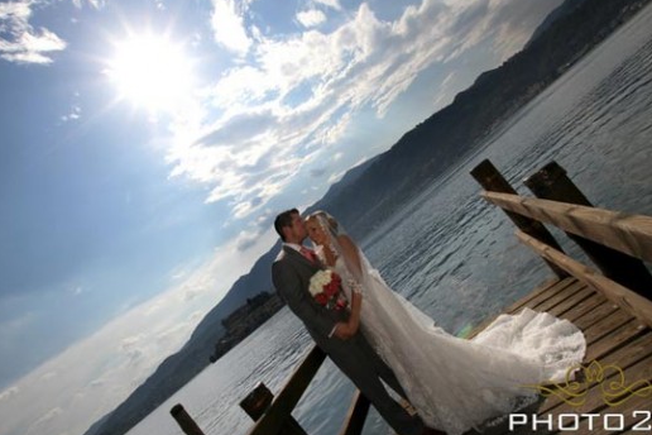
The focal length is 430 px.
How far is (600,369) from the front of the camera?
4214 millimetres

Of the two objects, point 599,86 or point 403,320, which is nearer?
point 403,320

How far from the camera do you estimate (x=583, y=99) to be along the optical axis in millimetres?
68310

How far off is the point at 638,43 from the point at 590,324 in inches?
3805

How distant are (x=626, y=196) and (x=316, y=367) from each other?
56.3 ft

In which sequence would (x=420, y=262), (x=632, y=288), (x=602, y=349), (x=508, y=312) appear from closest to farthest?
(x=632, y=288) → (x=602, y=349) → (x=508, y=312) → (x=420, y=262)

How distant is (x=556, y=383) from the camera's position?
4.54m

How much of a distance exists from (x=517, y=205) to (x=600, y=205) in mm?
16077

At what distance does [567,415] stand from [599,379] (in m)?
0.49

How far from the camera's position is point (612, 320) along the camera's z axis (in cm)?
492

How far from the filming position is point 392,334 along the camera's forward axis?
16.0 ft

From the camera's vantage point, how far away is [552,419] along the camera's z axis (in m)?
4.06

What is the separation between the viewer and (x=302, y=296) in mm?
4630

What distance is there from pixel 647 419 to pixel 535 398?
1357 mm

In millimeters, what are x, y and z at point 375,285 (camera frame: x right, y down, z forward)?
(566, 764, 4875)

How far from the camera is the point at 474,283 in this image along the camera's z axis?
22.5 meters

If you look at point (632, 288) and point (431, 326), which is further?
point (431, 326)

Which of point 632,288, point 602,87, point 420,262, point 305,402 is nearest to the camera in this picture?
point 632,288

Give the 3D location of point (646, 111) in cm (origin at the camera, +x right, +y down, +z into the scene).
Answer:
(2133, -701, 2868)

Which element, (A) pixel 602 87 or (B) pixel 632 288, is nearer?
(B) pixel 632 288

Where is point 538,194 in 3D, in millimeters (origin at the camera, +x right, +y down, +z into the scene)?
(2061, -225, 4173)

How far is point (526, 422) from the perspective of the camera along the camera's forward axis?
14.1 feet

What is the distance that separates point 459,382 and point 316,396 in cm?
2304
